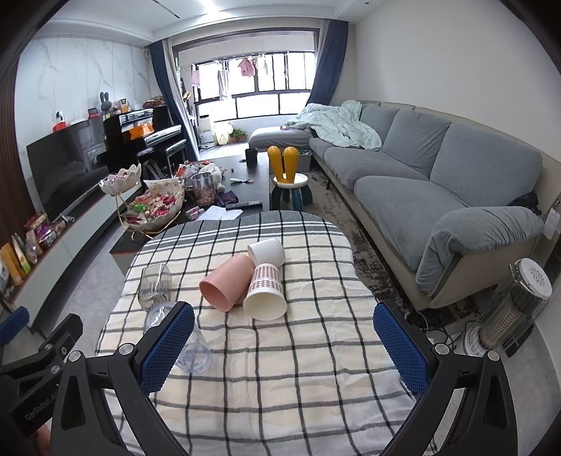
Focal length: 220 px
What's the 3D distance point (116, 194) to the grey sofa at (438, 189) in millimetres?
Answer:
1588 mm.
From this vantage point, how far off is the grey sofa at (438, 189) in millimetres?
Answer:
1008 mm.
Camera-wise, point (208, 153) or point (116, 194), which is closer?
Answer:
Point (116, 194).
How far apart, point to point, are point (258, 230) and point (412, 110) in millimetres?
Answer:
1832 mm.
Find the depth of point (182, 246). Answer in millimetres.
Answer:
550 mm.
For the log: distance between point (182, 246) and point (409, 218) in millimetres?
Answer:
814 mm.
What's the range from the camera to point (241, 158) in millimetres?
Answer:
1595 mm.
